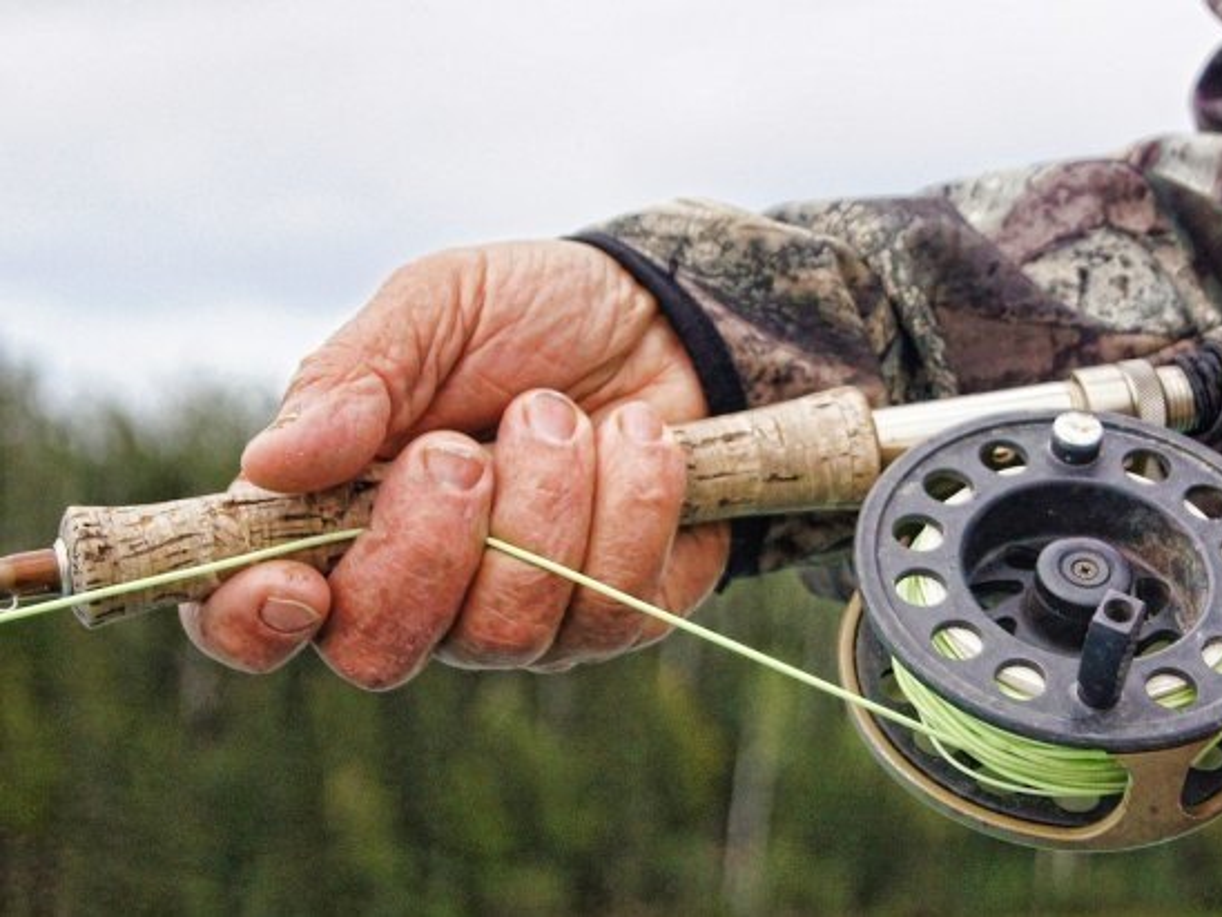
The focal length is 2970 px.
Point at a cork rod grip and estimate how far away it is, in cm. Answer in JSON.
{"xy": [255, 516], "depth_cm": 61.2}
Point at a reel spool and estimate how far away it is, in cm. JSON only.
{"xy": [1075, 623], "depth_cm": 58.8}
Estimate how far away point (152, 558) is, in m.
0.597
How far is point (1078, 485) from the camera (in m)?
0.621
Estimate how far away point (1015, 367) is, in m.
0.719
